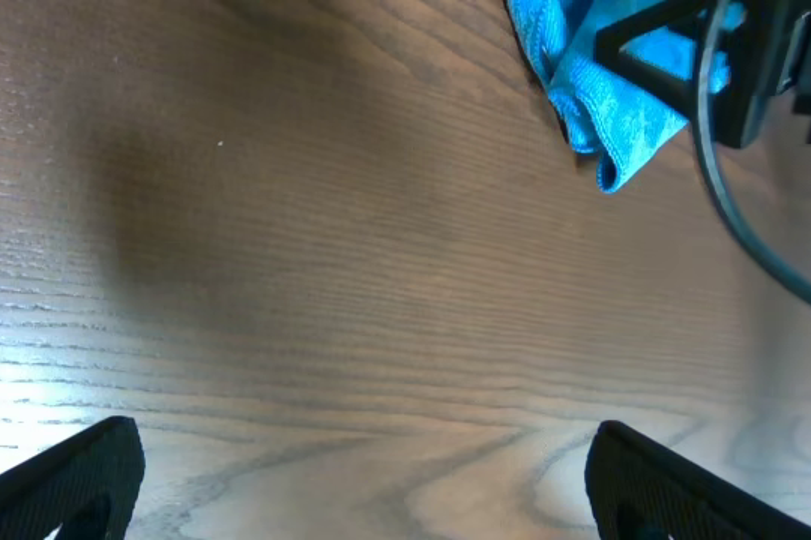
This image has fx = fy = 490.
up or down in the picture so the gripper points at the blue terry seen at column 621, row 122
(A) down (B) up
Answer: (B)
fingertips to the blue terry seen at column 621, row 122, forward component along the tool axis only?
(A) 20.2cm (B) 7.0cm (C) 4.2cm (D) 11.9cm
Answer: (A)
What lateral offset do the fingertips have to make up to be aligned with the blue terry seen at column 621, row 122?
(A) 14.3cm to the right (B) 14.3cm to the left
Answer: (A)
